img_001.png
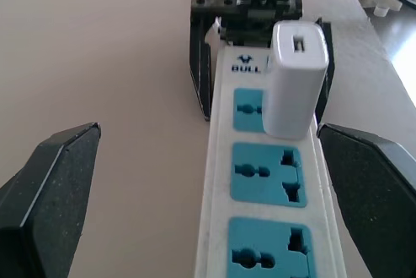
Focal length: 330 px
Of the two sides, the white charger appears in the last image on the right.
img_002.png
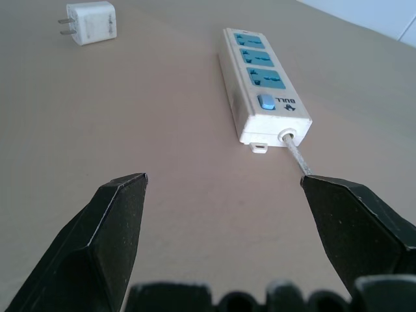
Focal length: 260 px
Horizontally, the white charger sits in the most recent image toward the left.
